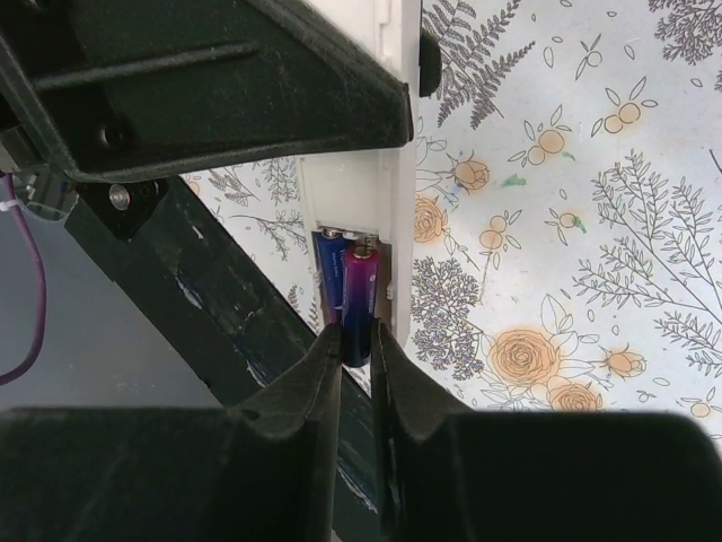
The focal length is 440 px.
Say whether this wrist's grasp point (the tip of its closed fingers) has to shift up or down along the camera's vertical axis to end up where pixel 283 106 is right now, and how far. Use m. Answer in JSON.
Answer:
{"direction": "up", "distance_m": 0.056}

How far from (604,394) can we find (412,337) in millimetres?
120

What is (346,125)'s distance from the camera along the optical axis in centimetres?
9.6

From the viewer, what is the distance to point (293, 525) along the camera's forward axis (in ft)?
0.209

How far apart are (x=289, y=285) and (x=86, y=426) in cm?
28.3

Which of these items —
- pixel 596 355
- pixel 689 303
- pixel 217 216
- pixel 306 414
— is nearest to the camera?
pixel 306 414

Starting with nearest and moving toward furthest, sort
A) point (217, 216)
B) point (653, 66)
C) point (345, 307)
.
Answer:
point (345, 307), point (653, 66), point (217, 216)

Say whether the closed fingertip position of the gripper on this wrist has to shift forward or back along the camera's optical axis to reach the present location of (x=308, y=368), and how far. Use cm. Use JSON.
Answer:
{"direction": "back", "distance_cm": 4.7}

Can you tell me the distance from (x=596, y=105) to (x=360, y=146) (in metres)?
0.177

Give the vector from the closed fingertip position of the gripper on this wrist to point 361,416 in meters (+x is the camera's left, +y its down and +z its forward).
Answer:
(-0.002, 0.086, 0.184)

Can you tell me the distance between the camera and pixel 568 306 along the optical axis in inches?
10.00

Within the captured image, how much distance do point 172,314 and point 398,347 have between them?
0.298 m

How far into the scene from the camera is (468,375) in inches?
11.41

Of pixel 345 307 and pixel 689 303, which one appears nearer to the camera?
pixel 345 307

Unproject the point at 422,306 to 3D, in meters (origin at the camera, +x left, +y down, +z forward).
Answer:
(-0.039, 0.020, 0.286)

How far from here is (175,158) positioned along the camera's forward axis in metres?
0.105

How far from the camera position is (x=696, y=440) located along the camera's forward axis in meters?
0.033

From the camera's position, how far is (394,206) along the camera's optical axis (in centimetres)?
11.5

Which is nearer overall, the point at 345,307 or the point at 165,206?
the point at 345,307

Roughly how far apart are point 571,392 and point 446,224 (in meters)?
0.128

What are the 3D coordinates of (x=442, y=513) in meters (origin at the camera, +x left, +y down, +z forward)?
(-0.008, 0.024, 0.044)

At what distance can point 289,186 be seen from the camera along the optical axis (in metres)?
0.291

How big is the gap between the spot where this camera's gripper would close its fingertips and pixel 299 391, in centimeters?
6.2

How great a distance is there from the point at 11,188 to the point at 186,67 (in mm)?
396

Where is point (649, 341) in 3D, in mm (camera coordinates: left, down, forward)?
(-161, 37, 245)

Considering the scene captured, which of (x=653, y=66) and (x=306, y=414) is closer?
(x=306, y=414)

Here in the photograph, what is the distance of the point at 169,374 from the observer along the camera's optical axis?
0.391 meters
